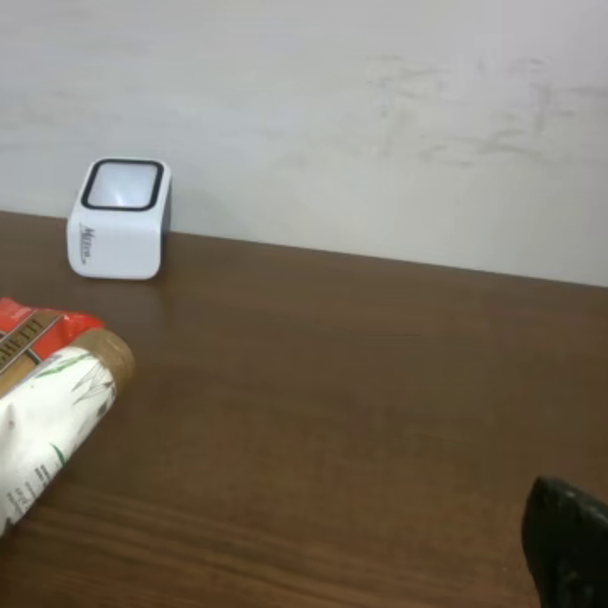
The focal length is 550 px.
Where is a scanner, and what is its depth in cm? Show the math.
Position in the image: (120, 217)
Endpoints: (69, 214), (168, 223)
Size in pixels = √((168 - 69)² + (223 - 214)²) = 99 px
Actual size ≈ 9.5 cm
Distance = focal length × actual size / size in pixels = 550 × 9.5 / 99 = 52.8 cm
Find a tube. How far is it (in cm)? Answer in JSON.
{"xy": [41, 424], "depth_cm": 30.1}
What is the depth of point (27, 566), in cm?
26.7
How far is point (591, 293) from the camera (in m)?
0.576
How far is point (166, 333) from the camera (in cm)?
46.2
